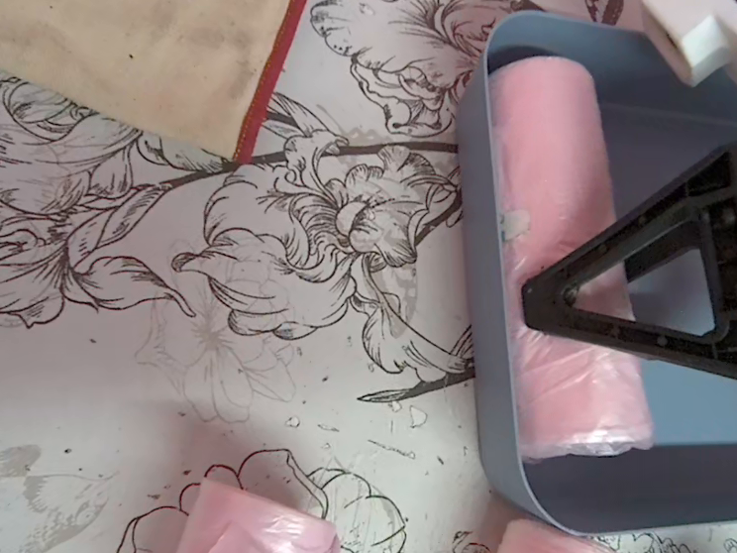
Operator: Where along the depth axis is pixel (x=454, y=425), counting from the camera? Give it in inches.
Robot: 10.0in
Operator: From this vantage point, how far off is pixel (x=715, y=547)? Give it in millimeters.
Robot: 275mm
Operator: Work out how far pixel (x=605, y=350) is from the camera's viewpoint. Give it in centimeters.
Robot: 22.6cm
